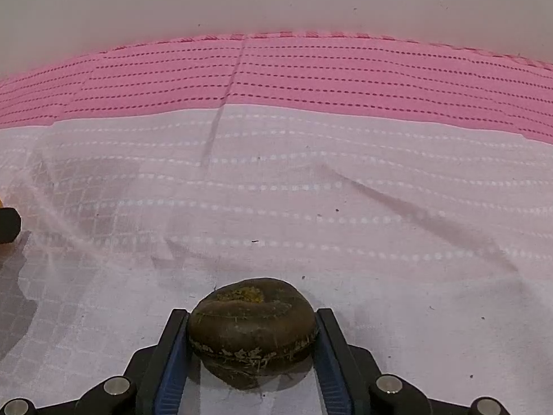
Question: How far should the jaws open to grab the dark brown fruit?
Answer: I'd estimate 3.8cm.

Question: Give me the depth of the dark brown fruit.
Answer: 9.7cm.

